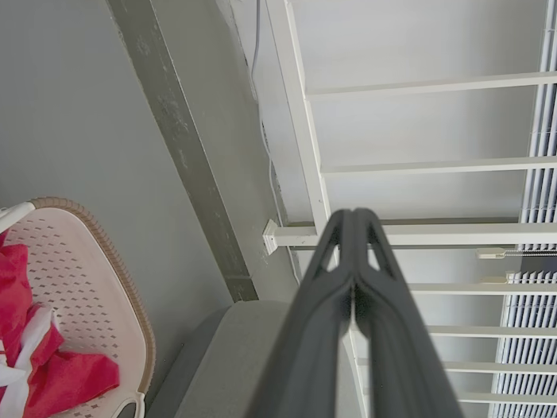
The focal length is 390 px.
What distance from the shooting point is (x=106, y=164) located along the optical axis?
25.39 inches

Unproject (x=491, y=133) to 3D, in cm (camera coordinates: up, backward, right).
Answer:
(20.1, -95.4, 56.3)

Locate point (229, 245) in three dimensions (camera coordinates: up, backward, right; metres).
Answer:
(-0.081, -0.912, -0.110)

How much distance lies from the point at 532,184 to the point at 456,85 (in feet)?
1.111

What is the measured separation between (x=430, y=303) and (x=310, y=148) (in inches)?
26.64

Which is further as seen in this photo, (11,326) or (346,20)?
(346,20)

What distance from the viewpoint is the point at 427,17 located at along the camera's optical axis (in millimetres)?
851

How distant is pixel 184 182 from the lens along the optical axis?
32.61 inches

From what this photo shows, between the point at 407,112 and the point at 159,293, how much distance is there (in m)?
0.732

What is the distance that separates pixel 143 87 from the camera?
0.719m

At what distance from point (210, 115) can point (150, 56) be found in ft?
0.513

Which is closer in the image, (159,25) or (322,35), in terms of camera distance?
(159,25)

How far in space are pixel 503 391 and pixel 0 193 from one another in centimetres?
148.7

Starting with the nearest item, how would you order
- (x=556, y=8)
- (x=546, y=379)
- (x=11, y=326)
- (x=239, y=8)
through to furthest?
(x=11, y=326), (x=556, y=8), (x=239, y=8), (x=546, y=379)

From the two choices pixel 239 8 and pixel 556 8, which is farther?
pixel 239 8

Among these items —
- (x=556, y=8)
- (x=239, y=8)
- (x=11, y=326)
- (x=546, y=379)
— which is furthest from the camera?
(x=546, y=379)

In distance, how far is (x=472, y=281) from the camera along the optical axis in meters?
1.153

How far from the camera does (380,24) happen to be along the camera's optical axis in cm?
89.0

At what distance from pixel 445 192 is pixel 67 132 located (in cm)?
91.0

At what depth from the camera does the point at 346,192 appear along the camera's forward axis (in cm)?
114.8

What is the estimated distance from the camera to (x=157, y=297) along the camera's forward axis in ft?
2.469

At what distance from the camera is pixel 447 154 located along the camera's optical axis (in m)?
1.027

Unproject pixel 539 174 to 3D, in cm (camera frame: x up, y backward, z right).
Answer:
(7.9, -80.2, 59.4)
